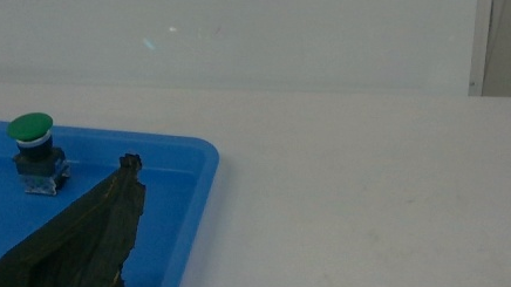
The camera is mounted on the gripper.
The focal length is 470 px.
<question>how far left-right is the green-capped button relative to the hand
Report lengths in inches. Number only. Positive means right.</question>
<answer>-9.9</answer>
<question>please estimate depth for the green-capped button
Report lengths in inches. Number only.</question>
<answer>16.5</answer>
